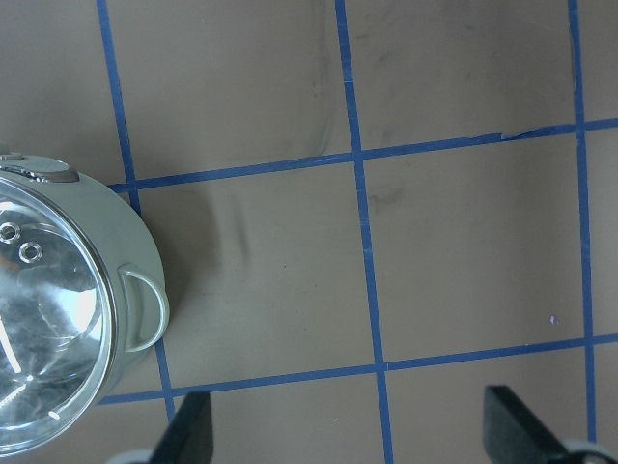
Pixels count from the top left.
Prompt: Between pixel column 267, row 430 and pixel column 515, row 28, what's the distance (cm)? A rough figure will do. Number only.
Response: 51

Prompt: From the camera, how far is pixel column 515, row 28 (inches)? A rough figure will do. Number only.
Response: 18

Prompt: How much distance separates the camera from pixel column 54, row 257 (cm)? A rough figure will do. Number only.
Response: 43

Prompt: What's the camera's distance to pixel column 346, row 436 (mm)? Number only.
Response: 516

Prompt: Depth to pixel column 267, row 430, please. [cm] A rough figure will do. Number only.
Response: 52

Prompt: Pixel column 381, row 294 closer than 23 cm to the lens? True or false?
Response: false

